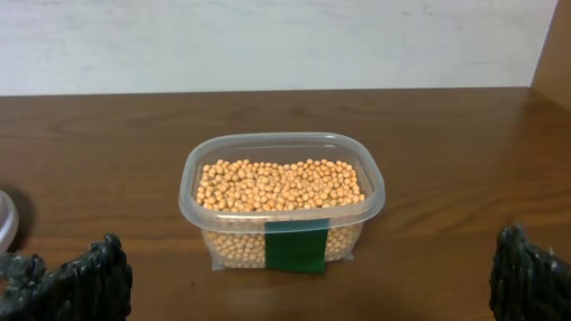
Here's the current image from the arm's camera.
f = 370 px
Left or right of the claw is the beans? left
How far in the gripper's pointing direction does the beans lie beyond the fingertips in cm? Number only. 19.7
